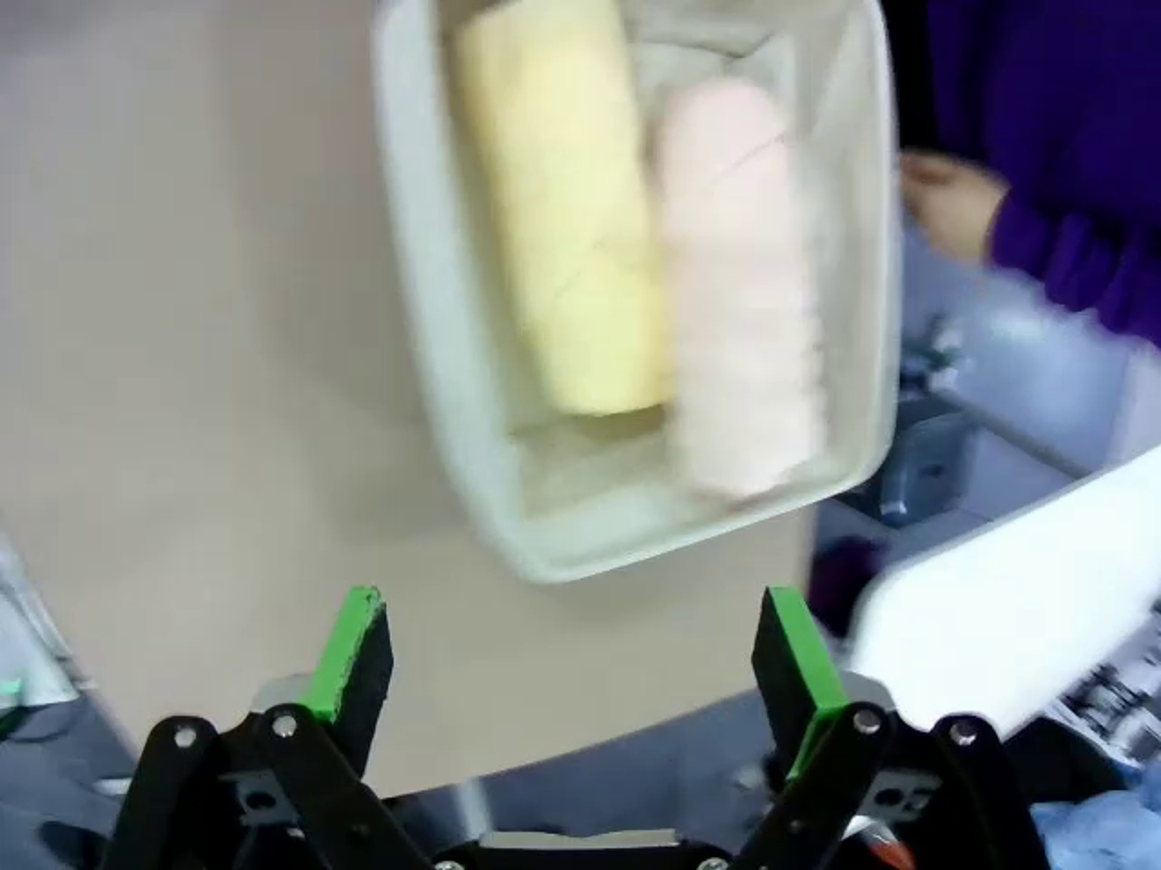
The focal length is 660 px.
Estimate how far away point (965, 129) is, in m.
0.472
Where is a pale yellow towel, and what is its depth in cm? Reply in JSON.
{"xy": [546, 77], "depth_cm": 24.7}
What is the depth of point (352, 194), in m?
0.309
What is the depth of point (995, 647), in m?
0.785
